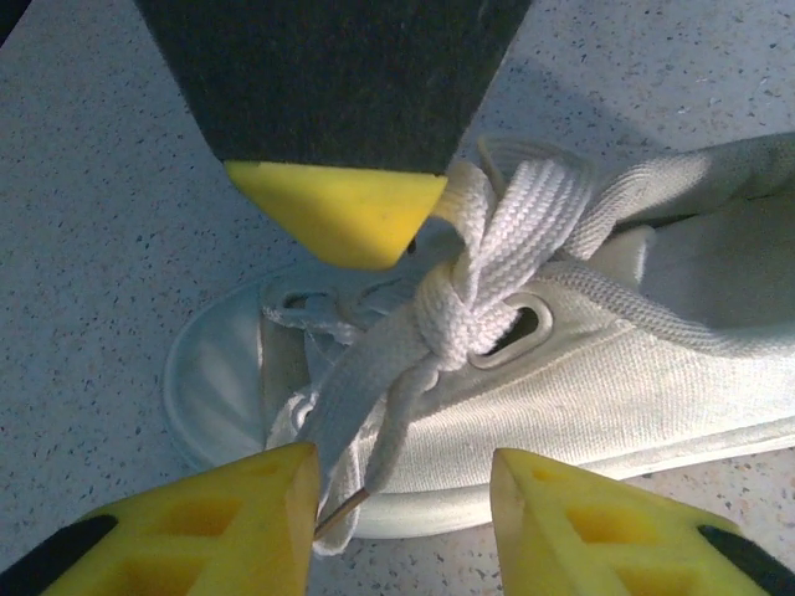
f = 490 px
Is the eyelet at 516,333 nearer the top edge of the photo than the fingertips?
yes

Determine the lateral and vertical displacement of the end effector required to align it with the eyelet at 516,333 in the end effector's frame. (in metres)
right by 0.025m and up by 0.015m

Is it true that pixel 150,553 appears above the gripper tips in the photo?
no

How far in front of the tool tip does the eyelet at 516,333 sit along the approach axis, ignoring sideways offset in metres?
roughly 0.028m

